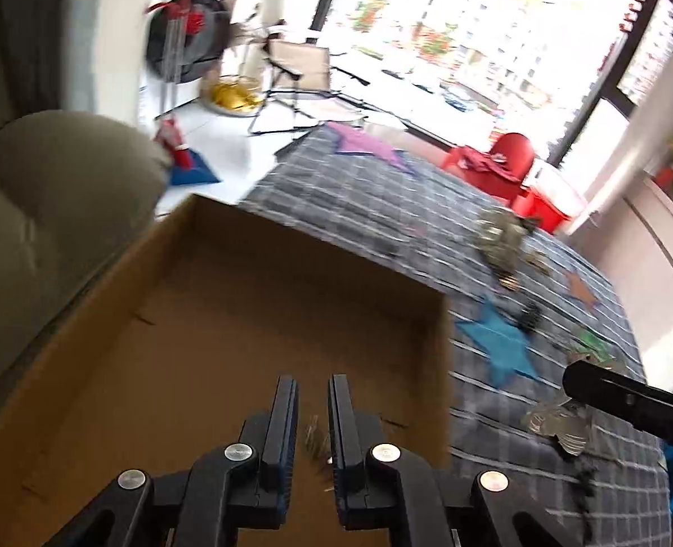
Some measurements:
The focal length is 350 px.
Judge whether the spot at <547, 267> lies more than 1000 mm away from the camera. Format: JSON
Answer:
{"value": false}
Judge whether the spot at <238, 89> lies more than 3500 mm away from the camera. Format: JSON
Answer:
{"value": false}
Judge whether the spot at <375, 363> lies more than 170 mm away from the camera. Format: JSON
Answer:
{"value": true}
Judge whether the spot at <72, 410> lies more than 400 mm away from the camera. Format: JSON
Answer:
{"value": false}
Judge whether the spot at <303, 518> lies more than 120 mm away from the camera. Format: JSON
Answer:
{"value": true}
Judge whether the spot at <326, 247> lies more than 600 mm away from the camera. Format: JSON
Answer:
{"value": false}
